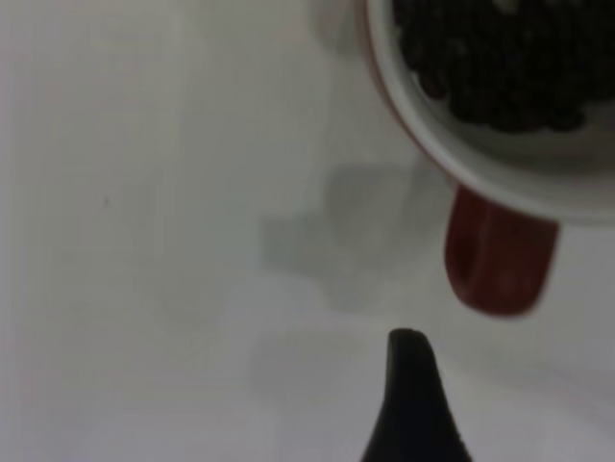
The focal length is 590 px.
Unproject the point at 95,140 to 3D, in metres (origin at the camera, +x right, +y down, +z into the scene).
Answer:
(-0.086, -0.038, 0.233)

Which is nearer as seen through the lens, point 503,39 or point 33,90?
point 503,39

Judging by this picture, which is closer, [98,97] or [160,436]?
[98,97]

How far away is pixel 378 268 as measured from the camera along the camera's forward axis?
0.234m

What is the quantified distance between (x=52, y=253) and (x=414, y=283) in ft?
0.506

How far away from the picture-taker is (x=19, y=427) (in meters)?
0.296

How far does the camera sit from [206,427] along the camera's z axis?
27.8 centimetres

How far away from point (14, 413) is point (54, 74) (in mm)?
170

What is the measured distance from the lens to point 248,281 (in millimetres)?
245

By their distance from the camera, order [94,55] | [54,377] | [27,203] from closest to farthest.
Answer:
[94,55], [27,203], [54,377]

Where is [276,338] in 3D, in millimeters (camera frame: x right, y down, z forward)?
(-16, 43, 253)

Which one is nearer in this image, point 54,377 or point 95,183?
point 95,183

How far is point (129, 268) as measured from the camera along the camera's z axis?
25.2cm

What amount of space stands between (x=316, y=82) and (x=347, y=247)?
6.5 cm

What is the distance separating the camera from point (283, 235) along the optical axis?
23.5 cm

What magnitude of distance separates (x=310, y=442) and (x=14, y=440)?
0.502 feet

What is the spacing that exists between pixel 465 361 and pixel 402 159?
0.089m

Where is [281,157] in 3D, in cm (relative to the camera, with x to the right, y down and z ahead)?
(-1.3, -3.1, 22.4)

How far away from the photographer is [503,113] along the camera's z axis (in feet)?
0.672

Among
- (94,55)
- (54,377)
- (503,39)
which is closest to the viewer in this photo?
(503,39)

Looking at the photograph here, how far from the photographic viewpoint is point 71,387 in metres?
0.281

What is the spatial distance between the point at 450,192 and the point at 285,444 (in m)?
0.140

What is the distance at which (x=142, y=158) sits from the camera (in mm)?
232
